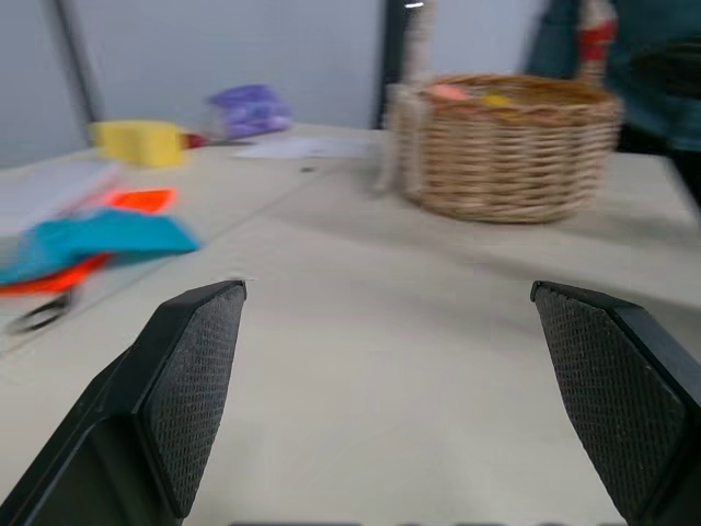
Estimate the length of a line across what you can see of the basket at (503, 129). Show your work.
True size ~ 21.1 cm
Edge pixels: (388, 90), (604, 164)
Size in pixels = sqrt((604 - 388)**2 + (164 - 90)**2) = 228 px
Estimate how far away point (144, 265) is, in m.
0.327
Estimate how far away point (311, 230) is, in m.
0.378
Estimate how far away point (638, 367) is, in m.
0.065
